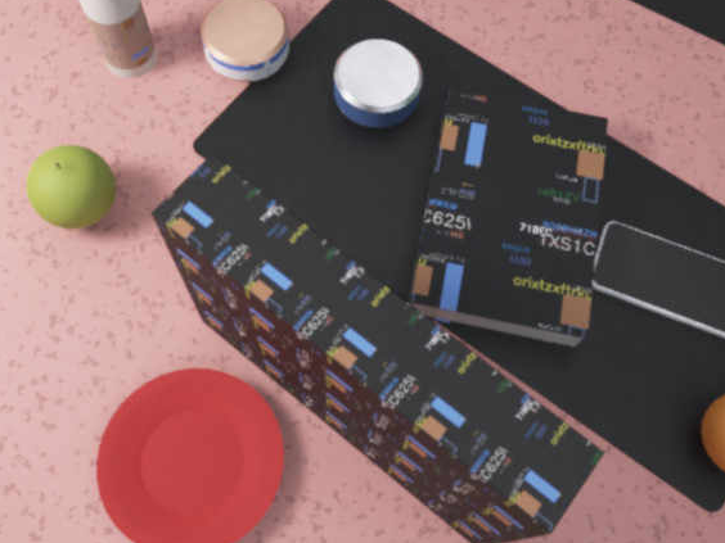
Operator: What's the camera's distance to the bottle at (116, 14)?
Robot: 26.9 inches
Operator: What's the camera's distance to the box at (372, 363)?
Robot: 17.6 inches
Operator: What's the camera's distance to the can at (377, 82)?
Robot: 29.0 inches
